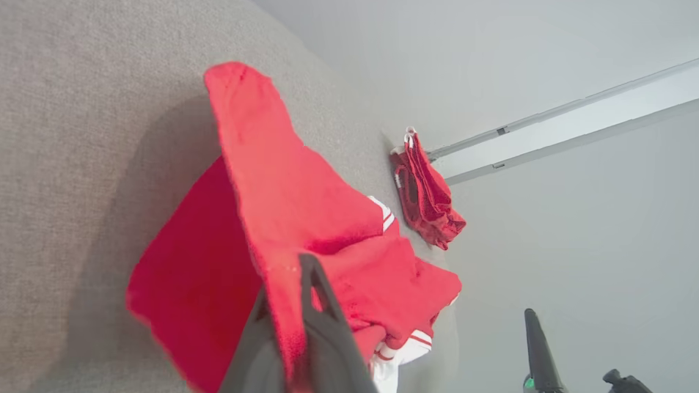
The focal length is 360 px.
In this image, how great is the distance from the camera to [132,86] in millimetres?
202

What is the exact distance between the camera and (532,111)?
4.195 ft

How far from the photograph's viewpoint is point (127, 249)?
17.3 cm

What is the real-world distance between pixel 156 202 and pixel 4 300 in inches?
3.35

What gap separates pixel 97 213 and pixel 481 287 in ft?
4.215

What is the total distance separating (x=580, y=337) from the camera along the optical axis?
1.149 metres

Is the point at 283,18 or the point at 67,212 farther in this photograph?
the point at 283,18

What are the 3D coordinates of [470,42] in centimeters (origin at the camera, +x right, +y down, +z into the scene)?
(28.9, -37.0, 93.1)

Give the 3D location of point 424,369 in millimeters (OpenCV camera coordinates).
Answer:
(101, 237, 499)

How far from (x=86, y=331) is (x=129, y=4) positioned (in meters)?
0.202

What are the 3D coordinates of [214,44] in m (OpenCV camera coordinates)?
(-0.108, -0.122, 0.284)

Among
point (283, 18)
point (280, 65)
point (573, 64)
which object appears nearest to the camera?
point (280, 65)

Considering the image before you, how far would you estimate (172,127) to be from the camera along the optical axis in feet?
0.719

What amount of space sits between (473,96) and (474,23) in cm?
30.6

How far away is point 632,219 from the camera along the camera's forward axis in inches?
45.68

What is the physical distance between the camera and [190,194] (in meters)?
0.211

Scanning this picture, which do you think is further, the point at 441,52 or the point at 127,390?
the point at 441,52

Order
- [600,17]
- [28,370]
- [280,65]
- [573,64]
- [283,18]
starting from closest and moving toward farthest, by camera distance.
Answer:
[28,370] → [280,65] → [283,18] → [600,17] → [573,64]

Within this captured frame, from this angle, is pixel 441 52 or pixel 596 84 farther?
pixel 596 84

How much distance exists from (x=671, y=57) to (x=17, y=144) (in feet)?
4.836

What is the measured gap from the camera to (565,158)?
1.271 metres

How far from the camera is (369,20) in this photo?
0.809m

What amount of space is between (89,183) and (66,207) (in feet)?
0.057
